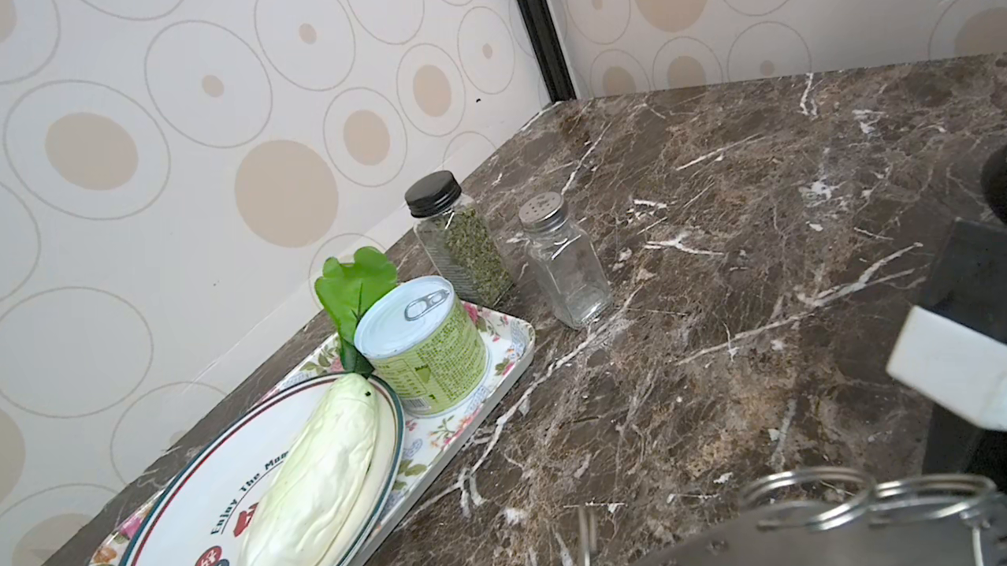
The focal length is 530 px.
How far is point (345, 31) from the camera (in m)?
0.587
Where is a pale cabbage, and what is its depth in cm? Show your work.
Location: (302, 513)
Edges: (278, 469), (352, 510)
Apparent size = sqrt((352 - 278)^2 + (510 - 469)^2) = 85 px
Real size: about 4.9 cm
Depth = focal length * real size / apparent size = 530 * 4.9 / 85 = 30.6 cm
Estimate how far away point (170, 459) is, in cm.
45.6
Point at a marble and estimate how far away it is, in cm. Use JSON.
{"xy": [770, 201], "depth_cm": 42.7}
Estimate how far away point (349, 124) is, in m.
0.605
